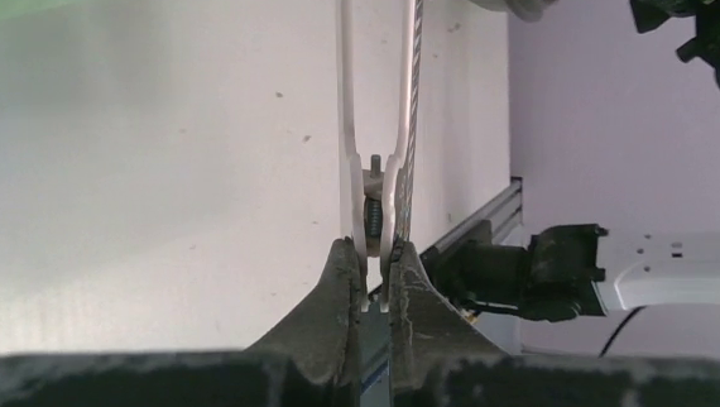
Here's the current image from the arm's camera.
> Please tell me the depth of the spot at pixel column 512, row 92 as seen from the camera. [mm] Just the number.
828
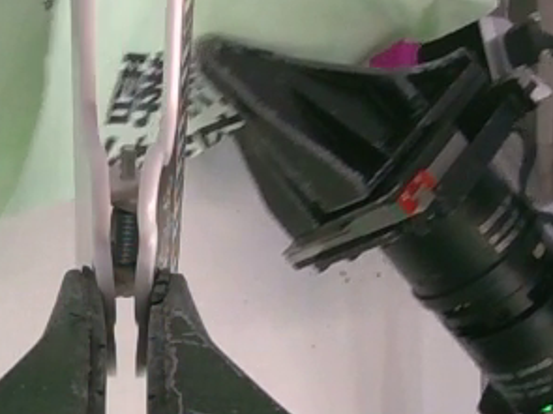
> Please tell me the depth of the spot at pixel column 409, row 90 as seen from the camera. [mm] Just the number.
331
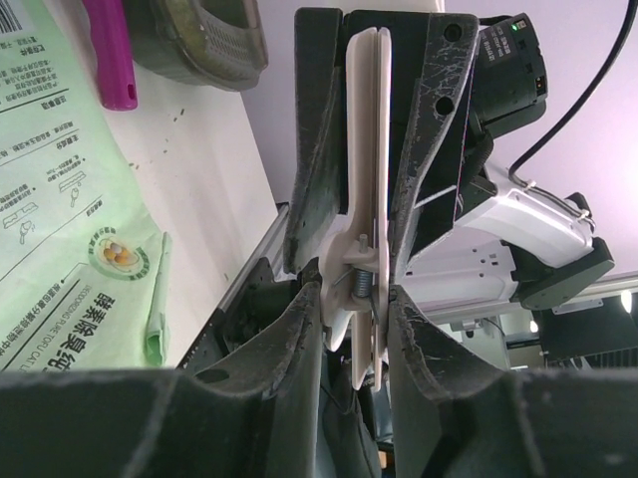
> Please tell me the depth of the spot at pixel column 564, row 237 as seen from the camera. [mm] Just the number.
407
